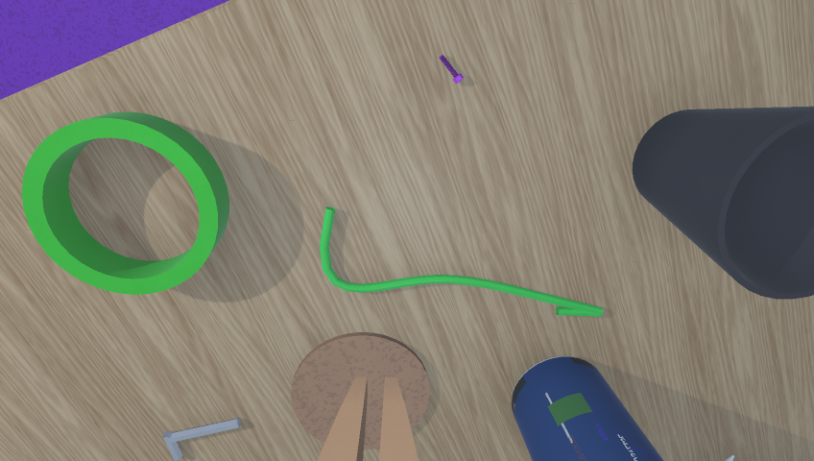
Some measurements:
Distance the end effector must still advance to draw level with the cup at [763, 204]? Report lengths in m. 0.136 metres
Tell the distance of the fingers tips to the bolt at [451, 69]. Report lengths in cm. 17.9 centimetres
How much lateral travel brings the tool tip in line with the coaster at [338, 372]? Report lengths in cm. 3.5 centimetres left
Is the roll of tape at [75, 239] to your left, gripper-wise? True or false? true
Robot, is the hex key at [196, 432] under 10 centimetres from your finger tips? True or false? false
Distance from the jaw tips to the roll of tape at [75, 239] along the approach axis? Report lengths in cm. 12.9 centimetres
